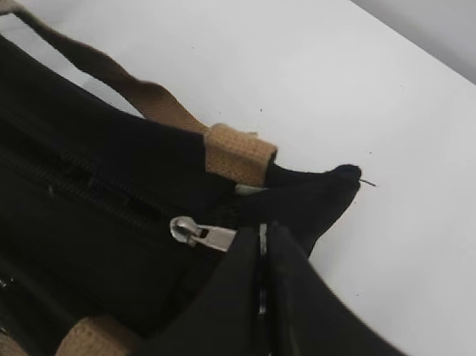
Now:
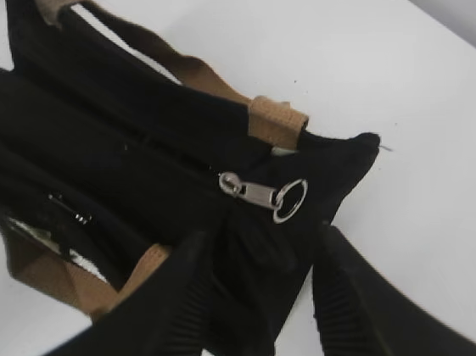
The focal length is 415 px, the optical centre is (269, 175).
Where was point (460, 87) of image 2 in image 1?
[439, 108]
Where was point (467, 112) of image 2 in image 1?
[447, 134]
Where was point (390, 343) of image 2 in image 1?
on the gripper
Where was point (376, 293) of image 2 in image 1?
on the gripper
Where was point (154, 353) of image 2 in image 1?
on the gripper
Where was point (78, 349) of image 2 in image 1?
on the gripper
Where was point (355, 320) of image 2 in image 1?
on the gripper
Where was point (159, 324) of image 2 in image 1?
on the gripper
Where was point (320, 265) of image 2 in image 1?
on the gripper
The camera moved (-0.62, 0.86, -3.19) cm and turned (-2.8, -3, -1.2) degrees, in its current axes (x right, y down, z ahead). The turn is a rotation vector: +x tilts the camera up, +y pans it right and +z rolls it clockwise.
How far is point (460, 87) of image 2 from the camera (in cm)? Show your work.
Match in image 1: (439, 108)
Lens distortion: small
Corrected for the turn = (439, 108) rotated by (2.8, 3, 1.2) degrees = (468, 89)
Parallax in x = 468 − 460 = 8 px, too small to triangulate
Estimated depth ≈ 41.7 cm
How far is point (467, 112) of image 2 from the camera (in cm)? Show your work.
Match in image 1: (447, 134)
Lens distortion: small
Corrected for the turn = (447, 134) rotated by (2.8, 3, 1.2) degrees = (476, 116)
Parallax in x = 476 − 467 = 9 px, too small to triangulate
Estimated depth ≈ 40.9 cm
